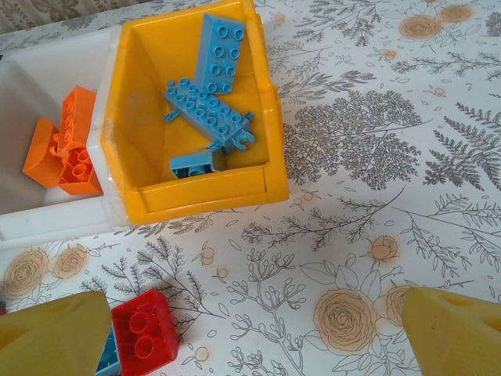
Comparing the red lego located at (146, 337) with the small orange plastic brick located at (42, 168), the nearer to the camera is the red lego.
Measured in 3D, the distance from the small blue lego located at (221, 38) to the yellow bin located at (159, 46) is 6.7 cm.
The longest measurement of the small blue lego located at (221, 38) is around 6.2 cm.
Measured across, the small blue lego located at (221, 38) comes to 3.5 cm.
